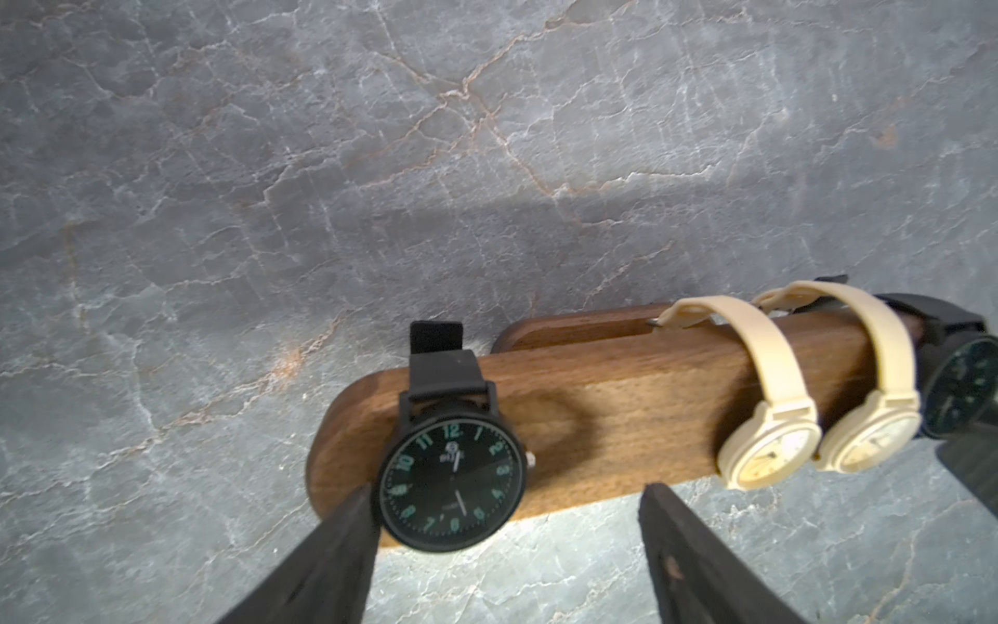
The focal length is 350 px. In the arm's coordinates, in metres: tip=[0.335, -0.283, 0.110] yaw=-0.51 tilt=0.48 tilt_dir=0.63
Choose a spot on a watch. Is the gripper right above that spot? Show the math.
Watch: at (452, 473)
Going straight down, the gripper lands at: (503, 505)
Gap right in the picture ≈ -0.014 m
Gap up in the picture ≈ 0.012 m
Picture right, in the arm's axes = (cos(yaw), sin(yaw)) = (cos(-0.51), sin(-0.51)) = (0.873, -0.488)
Picture up, in the arm's axes = (-sin(yaw), cos(yaw)) = (0.488, 0.873)
Move = gap right × picture right + gap up × picture up = -0.014 × (0.873, -0.488) + 0.012 × (0.488, 0.873) = (-0.006, 0.017) m
New position = tip + move = (0.335, -0.283) + (-0.006, 0.017) = (0.329, -0.266) m
Distance to move = √((-0.006)² + 0.017²) = 0.018 m
Lined up (within 0.02 m)? 0.018 < 0.02, so yes
